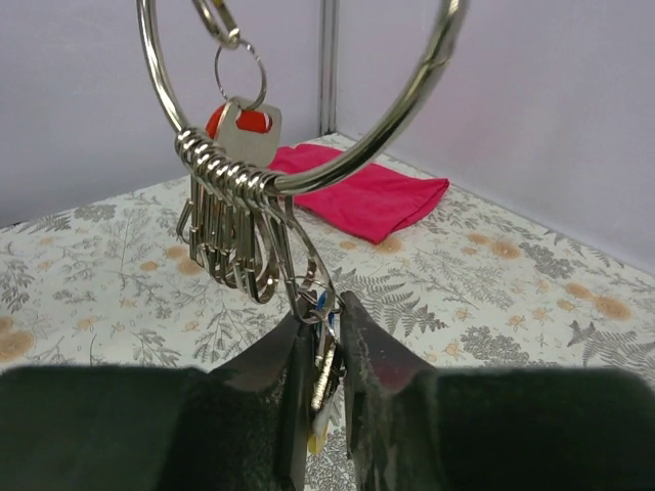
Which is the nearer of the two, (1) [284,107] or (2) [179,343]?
(2) [179,343]

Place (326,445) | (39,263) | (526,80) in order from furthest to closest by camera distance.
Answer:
(526,80), (39,263), (326,445)

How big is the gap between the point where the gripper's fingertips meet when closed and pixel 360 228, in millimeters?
437

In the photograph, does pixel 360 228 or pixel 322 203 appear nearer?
pixel 360 228

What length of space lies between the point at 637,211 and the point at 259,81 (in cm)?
68.4

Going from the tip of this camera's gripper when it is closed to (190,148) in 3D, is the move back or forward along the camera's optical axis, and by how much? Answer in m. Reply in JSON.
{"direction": "back", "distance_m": 0.041}

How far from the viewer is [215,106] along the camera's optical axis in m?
0.76

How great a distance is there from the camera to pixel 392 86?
30.91 inches

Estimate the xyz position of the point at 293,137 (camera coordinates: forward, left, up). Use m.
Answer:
(0.925, 0.087, 0.260)

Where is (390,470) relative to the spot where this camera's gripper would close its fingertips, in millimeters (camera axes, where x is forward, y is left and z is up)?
(-93, -9, -12)

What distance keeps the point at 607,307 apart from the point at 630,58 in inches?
12.27

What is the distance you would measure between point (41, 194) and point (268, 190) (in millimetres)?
712

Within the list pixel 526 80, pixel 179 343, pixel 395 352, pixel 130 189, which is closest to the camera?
pixel 395 352

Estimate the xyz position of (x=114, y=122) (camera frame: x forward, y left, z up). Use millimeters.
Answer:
(661, 361, 213)

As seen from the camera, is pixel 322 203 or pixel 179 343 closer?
pixel 179 343

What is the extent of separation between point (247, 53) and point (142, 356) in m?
0.60

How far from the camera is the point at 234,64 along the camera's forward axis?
75.4 centimetres

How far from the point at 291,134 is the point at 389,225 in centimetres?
44.1

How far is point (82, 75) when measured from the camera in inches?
23.72

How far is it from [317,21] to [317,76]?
10.8 cm

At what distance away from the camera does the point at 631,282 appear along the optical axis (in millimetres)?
526

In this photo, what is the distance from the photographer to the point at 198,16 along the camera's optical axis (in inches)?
26.36

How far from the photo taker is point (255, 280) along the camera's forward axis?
122 millimetres

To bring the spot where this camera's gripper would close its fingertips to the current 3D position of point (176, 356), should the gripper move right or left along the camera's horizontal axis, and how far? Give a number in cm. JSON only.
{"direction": "left", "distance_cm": 15.5}

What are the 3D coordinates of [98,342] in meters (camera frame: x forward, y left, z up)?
(0.412, 0.241, -0.096)

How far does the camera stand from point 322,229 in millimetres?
597

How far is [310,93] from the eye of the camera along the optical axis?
2.951 ft
